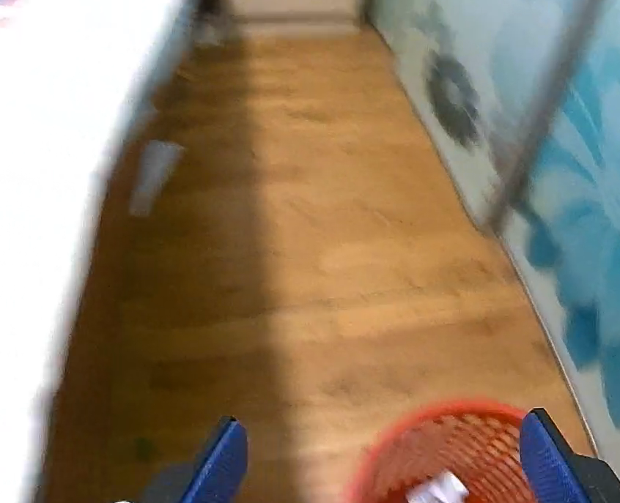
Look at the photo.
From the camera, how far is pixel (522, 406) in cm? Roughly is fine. 67
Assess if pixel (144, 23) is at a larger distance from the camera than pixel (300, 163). nope
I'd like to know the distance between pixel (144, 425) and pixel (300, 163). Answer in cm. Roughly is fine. 67
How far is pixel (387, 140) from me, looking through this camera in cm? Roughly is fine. 112
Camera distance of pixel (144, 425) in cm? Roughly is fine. 64
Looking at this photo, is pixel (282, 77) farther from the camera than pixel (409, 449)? yep
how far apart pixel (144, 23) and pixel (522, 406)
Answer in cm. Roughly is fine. 82
